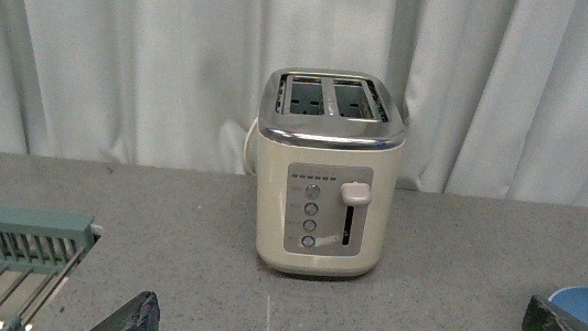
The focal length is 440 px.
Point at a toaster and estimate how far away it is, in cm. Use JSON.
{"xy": [327, 225], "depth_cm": 46.3}
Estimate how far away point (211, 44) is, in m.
0.628
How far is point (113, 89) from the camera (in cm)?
69.5
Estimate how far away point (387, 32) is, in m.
0.591
